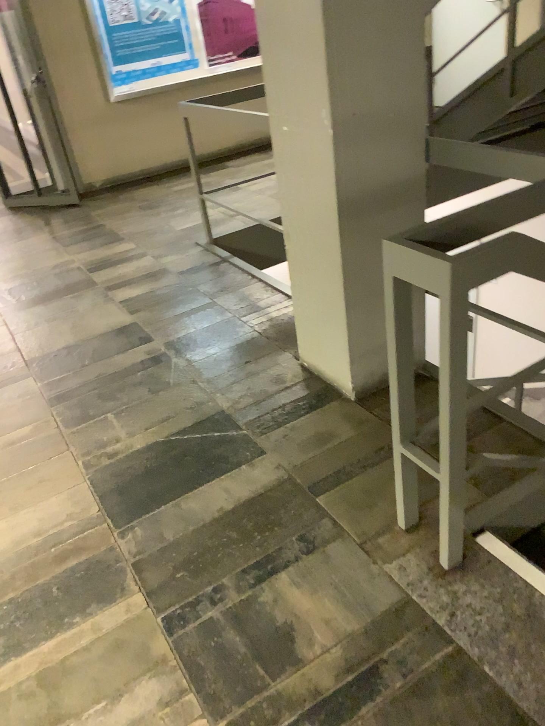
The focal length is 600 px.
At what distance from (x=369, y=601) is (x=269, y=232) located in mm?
3137

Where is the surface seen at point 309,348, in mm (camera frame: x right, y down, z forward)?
(158, -26, 2494)

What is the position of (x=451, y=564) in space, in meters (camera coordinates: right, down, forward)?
(0.48, 0.56, 1.62)

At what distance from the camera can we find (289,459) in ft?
6.86

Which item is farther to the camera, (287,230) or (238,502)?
(287,230)

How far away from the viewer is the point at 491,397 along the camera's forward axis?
6.90 ft

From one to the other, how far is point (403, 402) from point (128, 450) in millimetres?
1140

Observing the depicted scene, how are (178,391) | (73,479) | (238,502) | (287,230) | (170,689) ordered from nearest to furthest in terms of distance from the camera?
(170,689), (238,502), (73,479), (287,230), (178,391)

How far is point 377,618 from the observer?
153cm

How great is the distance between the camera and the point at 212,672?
1461mm

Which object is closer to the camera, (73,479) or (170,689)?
(170,689)

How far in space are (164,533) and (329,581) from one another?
549 mm

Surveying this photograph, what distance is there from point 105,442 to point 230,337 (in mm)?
853

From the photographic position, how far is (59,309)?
3.49 meters

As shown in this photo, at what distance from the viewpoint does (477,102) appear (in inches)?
178

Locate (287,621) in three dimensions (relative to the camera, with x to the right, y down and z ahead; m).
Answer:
(0.04, 0.69, 1.56)

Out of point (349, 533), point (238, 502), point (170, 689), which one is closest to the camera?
point (170, 689)

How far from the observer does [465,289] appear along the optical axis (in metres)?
1.24

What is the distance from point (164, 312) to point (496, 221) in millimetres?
2137

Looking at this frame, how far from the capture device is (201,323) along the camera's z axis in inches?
122

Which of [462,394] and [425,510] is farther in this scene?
[425,510]

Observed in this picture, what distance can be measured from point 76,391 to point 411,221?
5.24 ft

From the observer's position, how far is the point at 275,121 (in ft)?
6.82
